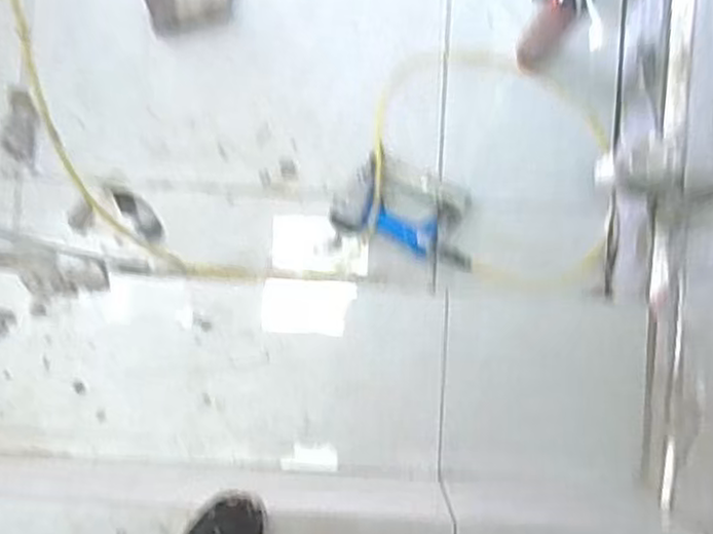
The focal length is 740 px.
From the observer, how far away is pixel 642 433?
1160 millimetres

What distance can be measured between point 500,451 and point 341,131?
0.65 metres

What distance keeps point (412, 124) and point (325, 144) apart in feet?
0.56

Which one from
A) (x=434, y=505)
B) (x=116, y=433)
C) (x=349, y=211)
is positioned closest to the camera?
(x=434, y=505)

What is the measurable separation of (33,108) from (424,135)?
2.470 feet

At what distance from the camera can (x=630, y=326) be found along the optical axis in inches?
47.52

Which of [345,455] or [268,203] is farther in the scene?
[268,203]

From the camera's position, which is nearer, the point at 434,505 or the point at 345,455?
the point at 434,505

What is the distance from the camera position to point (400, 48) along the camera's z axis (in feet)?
4.53

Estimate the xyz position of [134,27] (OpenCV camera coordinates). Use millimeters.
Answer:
(-423, -456, 1414)

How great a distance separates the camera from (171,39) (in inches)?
55.25

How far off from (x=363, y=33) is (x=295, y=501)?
2.818ft

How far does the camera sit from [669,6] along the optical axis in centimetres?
121.4

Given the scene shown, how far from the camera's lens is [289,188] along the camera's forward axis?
4.657ft

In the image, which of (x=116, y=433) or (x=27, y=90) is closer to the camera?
(x=116, y=433)

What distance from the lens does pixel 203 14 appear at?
4.602 ft

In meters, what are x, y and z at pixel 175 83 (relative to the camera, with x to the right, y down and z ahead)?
(-0.344, -0.347, 1.409)

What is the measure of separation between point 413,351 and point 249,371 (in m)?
0.26

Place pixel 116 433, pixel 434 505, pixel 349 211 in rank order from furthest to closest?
pixel 349 211, pixel 116 433, pixel 434 505

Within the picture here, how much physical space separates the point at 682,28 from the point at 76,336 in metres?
1.07

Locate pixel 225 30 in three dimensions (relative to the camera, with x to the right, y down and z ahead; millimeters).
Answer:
(-249, -449, 1411)

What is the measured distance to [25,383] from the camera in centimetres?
119.0

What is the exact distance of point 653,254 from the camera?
47.63 inches
